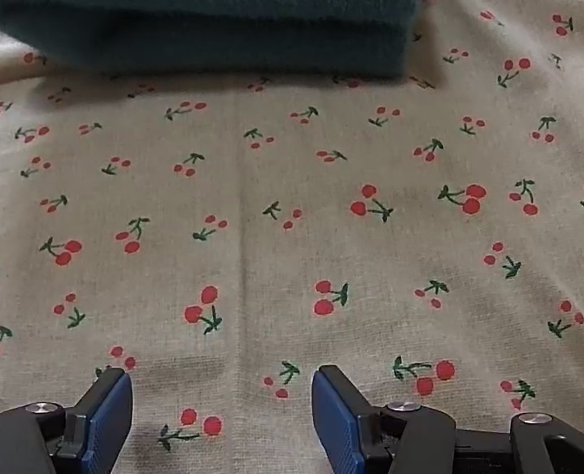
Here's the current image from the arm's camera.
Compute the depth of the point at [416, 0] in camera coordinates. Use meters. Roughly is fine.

0.25 m

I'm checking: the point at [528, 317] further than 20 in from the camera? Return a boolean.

false

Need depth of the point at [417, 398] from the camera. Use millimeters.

177 mm

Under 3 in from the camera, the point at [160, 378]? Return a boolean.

false

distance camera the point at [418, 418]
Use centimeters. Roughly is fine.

10 cm

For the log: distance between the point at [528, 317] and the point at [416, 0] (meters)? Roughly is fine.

0.15 m

